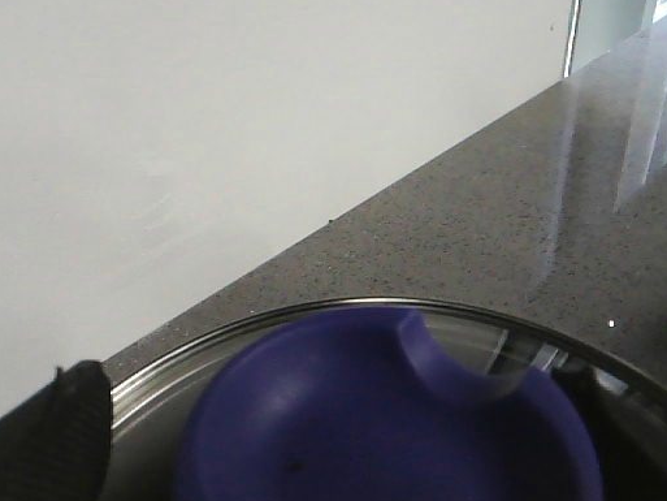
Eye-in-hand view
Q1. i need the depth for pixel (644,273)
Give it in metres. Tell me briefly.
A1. Roughly 0.427 metres.

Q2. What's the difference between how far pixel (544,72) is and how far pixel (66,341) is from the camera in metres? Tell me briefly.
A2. Depth difference is 0.281 metres.

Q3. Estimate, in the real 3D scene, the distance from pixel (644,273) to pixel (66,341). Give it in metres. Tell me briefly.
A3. Best guess: 0.360 metres.

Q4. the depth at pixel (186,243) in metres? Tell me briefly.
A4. Roughly 0.392 metres from the viewpoint.

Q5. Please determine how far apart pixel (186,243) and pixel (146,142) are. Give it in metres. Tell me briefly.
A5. About 0.076 metres apart.

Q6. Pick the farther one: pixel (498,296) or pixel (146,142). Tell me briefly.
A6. Pixel (498,296), by depth.

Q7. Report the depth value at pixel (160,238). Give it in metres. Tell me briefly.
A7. 0.375 metres, roughly.

